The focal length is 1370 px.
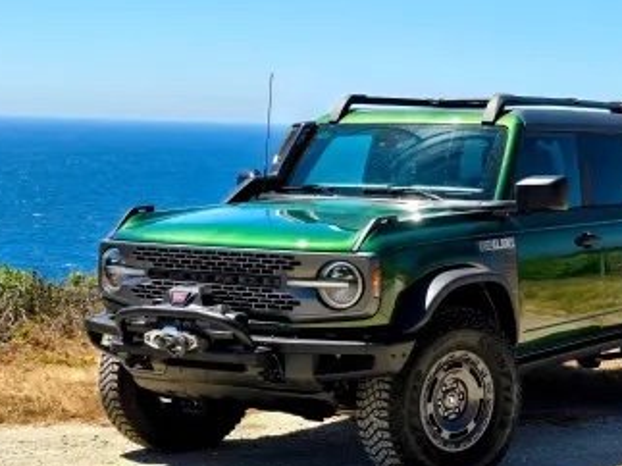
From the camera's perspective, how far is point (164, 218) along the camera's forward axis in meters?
8.39

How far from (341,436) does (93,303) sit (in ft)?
16.3

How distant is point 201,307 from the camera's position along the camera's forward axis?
7609 mm

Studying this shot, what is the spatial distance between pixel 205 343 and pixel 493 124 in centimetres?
254

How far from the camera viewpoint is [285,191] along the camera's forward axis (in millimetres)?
9389

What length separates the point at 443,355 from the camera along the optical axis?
772 centimetres

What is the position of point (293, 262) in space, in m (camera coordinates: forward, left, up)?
(7.52, 0.09, -0.16)

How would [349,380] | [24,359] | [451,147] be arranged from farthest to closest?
[24,359], [451,147], [349,380]

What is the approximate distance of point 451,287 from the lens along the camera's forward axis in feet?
25.2

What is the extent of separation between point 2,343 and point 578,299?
5525mm

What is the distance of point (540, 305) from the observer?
28.6ft

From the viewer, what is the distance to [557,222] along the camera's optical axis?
886 centimetres

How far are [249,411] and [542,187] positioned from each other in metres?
3.10

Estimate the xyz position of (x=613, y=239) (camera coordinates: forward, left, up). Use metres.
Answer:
(9.47, -2.12, -0.05)

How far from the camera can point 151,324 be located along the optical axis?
25.4 feet

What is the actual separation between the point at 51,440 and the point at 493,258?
10.2 ft

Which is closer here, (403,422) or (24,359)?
(403,422)

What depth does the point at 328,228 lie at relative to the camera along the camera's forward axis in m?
7.70

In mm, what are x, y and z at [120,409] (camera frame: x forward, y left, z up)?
(8546, 1159, -1076)

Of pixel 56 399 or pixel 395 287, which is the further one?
pixel 56 399

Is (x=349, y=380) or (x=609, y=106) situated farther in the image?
(x=609, y=106)

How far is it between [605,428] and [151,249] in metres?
3.61

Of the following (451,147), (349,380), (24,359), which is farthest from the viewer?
(24,359)
